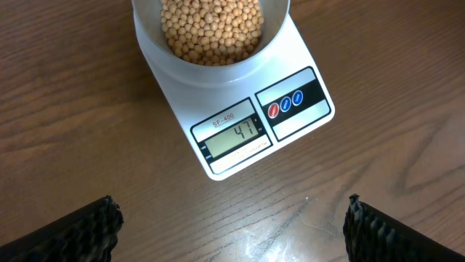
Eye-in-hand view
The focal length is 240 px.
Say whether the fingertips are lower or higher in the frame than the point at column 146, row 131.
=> lower
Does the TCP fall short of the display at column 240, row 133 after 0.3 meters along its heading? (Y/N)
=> N
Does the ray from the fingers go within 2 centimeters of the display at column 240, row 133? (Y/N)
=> N
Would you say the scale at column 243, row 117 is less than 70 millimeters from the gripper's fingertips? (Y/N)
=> N
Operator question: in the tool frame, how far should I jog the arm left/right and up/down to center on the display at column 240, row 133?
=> 0.006 meters to the right; 0.035 meters down
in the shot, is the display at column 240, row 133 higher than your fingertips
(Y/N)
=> Y
